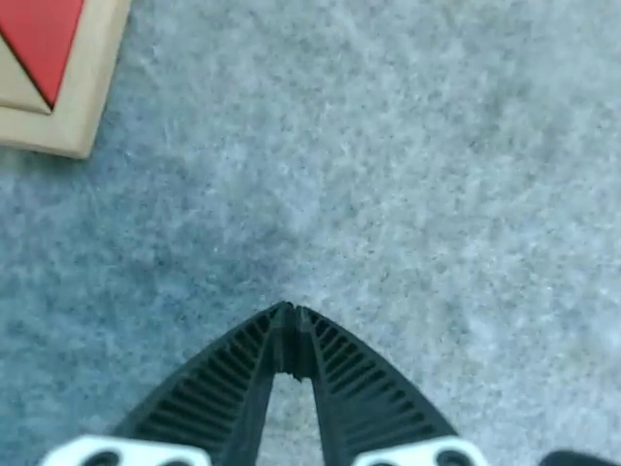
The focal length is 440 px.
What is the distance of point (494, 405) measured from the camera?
13.6cm

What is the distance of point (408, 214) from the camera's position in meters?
0.14

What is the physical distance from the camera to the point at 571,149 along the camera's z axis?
5.90 inches

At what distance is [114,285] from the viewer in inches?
5.06

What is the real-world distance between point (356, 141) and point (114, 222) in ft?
0.26

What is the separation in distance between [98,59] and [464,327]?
0.14 metres

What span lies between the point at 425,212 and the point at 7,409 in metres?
0.14

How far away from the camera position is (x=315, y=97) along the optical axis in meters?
0.14

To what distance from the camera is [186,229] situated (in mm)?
133

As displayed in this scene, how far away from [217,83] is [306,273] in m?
0.07

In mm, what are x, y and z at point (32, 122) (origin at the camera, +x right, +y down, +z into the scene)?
(-82, -31, 124)

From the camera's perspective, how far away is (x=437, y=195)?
0.469 feet

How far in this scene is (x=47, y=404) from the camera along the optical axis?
0.12 m

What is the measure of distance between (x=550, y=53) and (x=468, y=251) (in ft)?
0.26

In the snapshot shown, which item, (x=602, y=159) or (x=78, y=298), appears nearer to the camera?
(x=78, y=298)

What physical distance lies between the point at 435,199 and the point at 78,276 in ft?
0.37

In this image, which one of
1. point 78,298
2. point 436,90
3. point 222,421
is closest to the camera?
point 222,421

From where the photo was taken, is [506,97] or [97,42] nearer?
[97,42]

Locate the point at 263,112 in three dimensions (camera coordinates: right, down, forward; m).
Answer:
(-0.019, -0.039, 0.140)

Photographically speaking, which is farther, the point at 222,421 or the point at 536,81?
the point at 536,81

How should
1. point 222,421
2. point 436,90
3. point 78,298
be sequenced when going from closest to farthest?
1. point 222,421
2. point 78,298
3. point 436,90

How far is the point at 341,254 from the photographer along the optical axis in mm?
137

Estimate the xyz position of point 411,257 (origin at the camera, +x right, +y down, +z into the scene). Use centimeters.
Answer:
(2.9, 0.8, 13.9)
